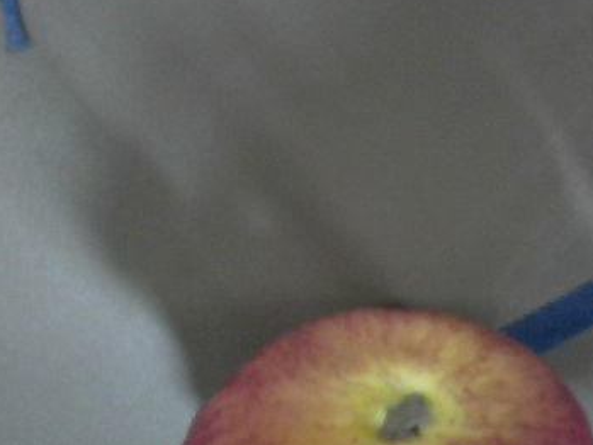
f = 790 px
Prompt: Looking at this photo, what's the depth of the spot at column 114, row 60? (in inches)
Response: 5.2

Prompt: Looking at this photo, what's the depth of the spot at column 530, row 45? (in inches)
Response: 5.1

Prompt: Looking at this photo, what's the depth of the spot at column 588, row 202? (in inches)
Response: 5.6

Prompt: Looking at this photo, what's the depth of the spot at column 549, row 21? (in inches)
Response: 5.1

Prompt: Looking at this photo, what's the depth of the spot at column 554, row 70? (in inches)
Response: 5.2

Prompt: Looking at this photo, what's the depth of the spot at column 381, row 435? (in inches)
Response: 4.9

